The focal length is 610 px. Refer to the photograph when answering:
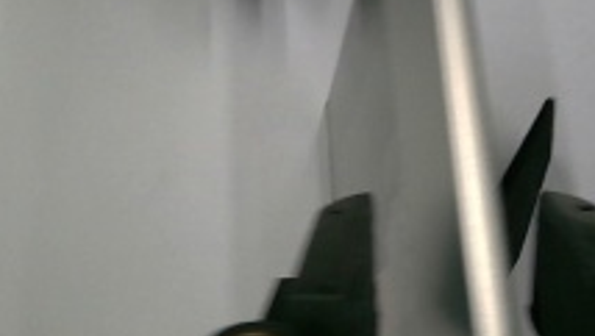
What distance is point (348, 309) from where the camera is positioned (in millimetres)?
74

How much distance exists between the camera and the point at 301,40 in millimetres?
268

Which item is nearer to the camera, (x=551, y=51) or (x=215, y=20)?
(x=551, y=51)

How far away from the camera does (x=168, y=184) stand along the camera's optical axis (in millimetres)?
258

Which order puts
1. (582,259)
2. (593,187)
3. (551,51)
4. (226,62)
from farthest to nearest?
(226,62)
(551,51)
(593,187)
(582,259)

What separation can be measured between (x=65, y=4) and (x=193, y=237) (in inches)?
4.91

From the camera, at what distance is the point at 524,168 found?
0.220 m

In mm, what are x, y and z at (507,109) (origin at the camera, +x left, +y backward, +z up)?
(-87, -243, 25)

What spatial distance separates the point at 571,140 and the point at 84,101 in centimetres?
20.5

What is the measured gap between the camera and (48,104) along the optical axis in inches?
10.95

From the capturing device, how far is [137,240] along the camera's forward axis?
0.828 feet

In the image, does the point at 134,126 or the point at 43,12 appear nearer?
the point at 134,126

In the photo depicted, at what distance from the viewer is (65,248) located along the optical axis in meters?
0.256

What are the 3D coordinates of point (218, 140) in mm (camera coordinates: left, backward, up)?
(31, -260, 11)

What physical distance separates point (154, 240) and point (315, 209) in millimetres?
65

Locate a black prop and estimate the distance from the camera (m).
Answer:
(532, 159), 0.221 m

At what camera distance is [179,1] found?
284mm

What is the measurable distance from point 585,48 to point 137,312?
0.213 meters
